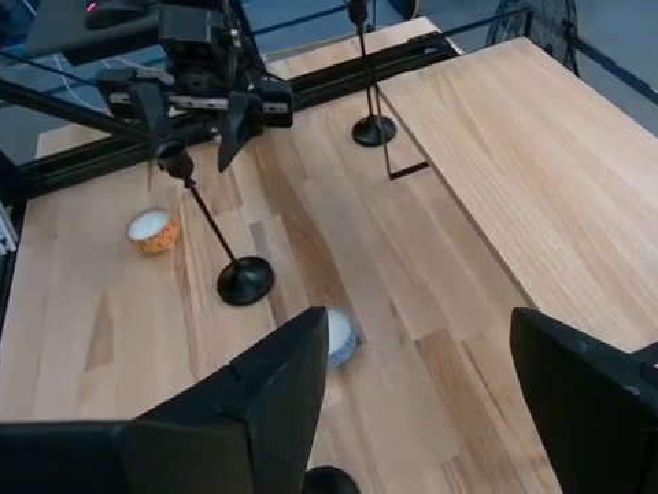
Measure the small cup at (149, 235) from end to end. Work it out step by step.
Physical size ≈ 6.0 cm
Endpoints: (137, 248), (171, 214)
Apparent size = sqrt((171 - 137)^2 + (248 - 214)^2) = 48 px
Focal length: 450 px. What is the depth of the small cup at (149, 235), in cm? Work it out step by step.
Depth = focal length * physical size / apparent size = 450 * 6.0 / 48 = 56.2 cm
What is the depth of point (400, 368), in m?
0.462
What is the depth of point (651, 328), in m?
0.302
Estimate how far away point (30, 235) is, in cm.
64.4
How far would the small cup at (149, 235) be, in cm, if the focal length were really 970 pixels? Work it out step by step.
Depth = focal length * physical size / apparent size = 970 * 6.0 / 48 = 121.2 cm
